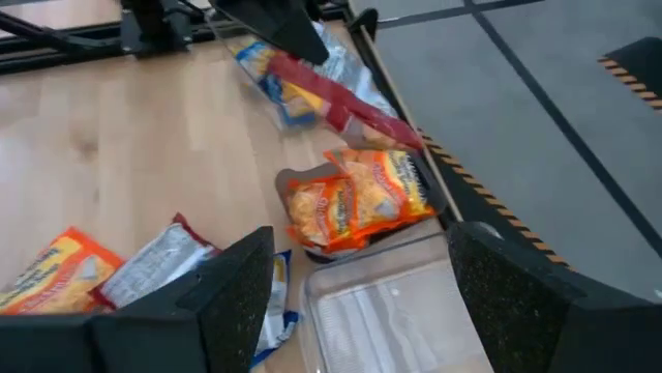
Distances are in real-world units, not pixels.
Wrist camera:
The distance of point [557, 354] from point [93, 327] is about 0.075 metres.
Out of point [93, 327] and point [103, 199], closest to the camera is point [93, 327].
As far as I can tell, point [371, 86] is 0.248 metres from the camera.
